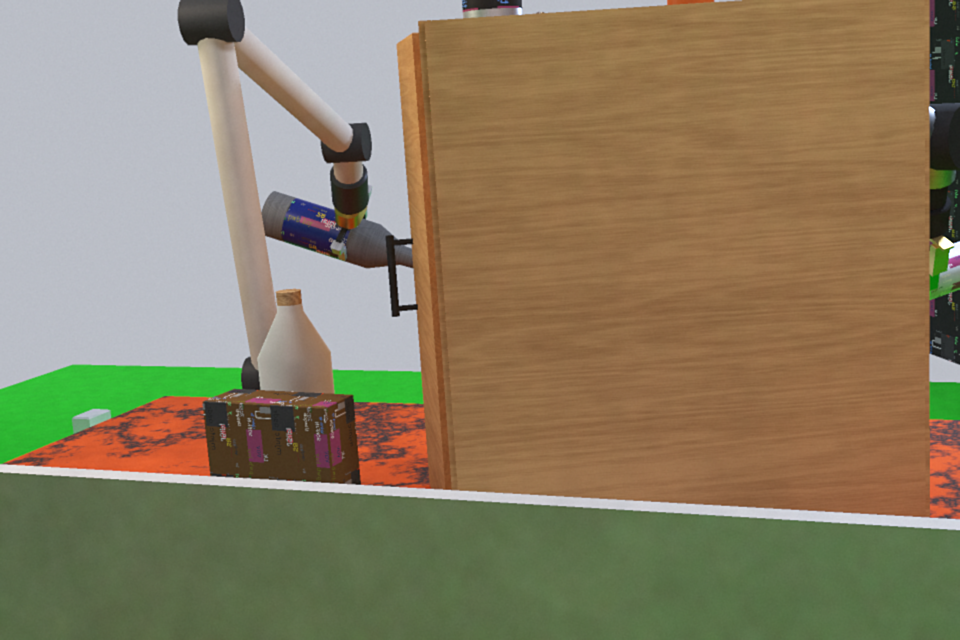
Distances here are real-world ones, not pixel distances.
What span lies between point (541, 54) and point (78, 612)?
2.169 feet

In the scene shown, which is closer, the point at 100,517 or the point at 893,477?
the point at 100,517

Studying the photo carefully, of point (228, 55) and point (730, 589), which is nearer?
point (730, 589)

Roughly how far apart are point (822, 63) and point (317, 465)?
2.159 feet

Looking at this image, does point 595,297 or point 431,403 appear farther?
point 431,403

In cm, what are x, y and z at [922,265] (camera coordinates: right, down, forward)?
(44.4, -5.5, 124.5)

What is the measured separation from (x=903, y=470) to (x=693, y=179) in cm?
37.7

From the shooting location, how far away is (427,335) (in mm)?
1531

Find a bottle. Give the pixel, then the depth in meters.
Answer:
(325, 230), 1.998 meters

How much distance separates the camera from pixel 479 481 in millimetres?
1264

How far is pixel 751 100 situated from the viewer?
1209 millimetres

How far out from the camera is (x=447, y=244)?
122.0 centimetres

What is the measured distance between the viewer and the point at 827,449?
127.4 cm

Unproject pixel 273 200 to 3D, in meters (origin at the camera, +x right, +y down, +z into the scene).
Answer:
(-0.336, -0.194, 2.018)

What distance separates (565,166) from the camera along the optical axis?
1212 mm

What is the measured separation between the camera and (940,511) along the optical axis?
1.487 m

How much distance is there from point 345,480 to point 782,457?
46.3 centimetres

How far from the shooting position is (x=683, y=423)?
1263 millimetres
